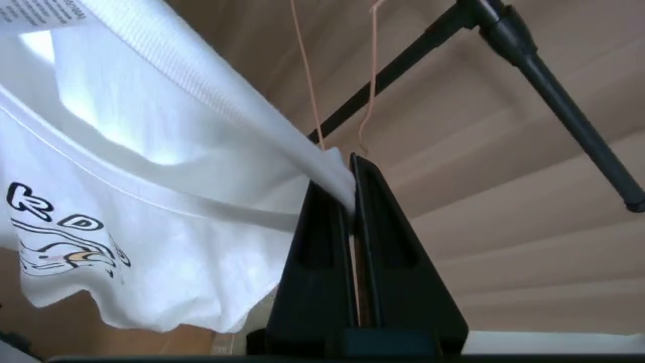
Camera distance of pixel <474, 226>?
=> about 82.1 centimeters
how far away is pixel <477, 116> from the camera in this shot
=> about 61.8 centimeters
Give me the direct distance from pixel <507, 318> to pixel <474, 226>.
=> about 50.0 centimeters
